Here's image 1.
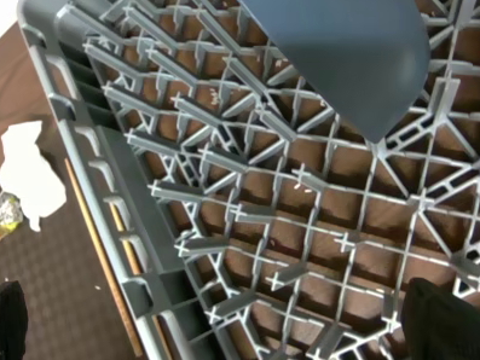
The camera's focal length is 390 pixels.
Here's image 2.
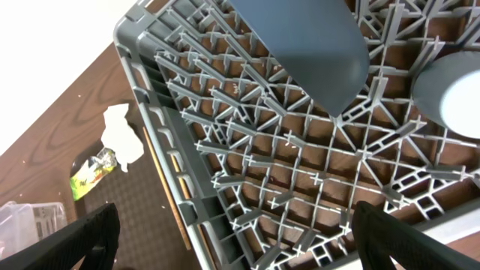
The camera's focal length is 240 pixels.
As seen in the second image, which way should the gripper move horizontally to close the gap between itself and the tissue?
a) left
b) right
a
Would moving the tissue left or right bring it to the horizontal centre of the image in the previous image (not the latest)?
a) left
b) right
b
